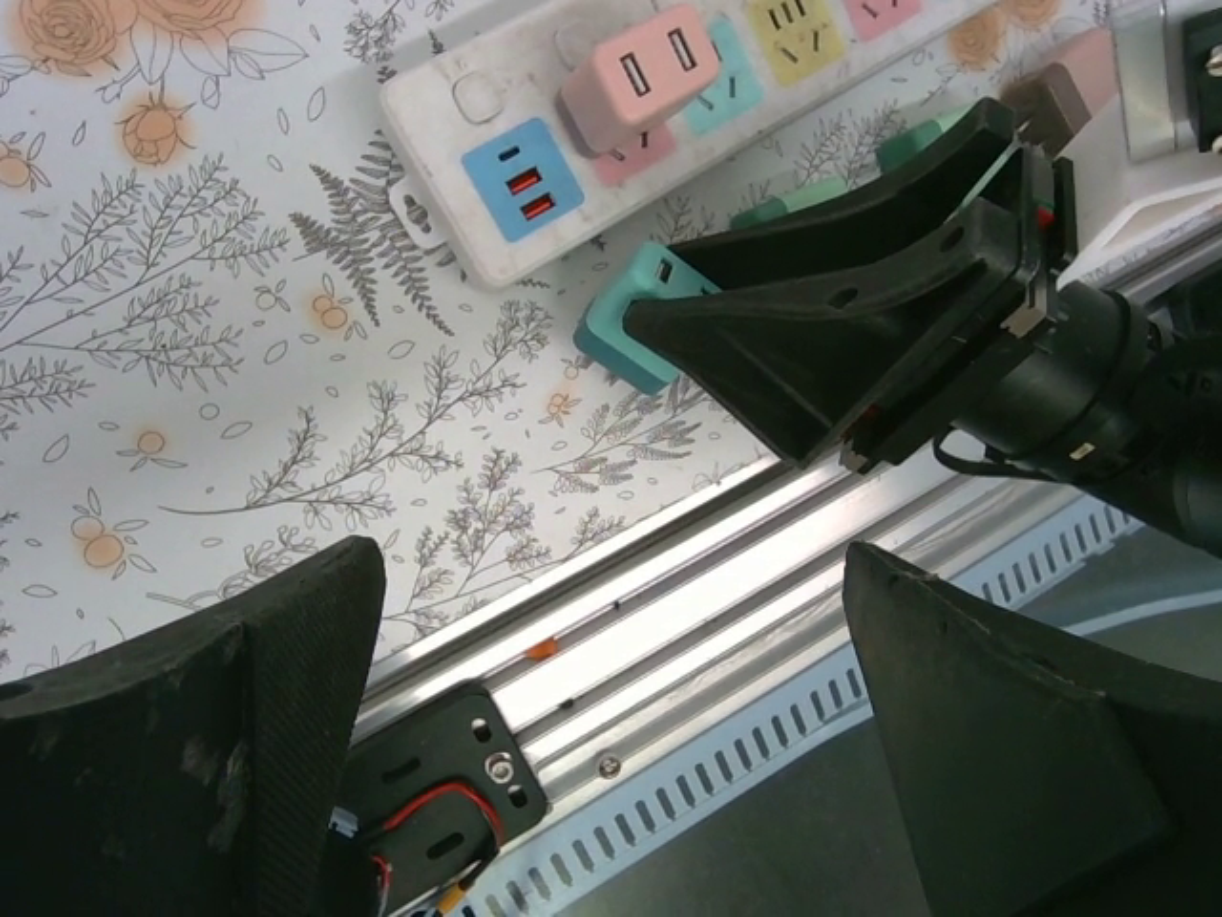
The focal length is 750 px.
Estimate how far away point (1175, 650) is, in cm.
43.7
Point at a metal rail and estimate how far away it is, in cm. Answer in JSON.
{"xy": [631, 631], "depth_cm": 33.5}
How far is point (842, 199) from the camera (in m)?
0.25
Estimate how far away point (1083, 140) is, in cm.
19.5
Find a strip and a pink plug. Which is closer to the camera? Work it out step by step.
Strip: at (478, 117), depth ≈ 25.8 cm
Pink plug: at (640, 96), depth ≈ 22.8 cm
Comparison: 22.8 < 25.8
Answer: pink plug
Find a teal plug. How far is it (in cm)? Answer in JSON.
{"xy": [611, 329], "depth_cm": 27.9}
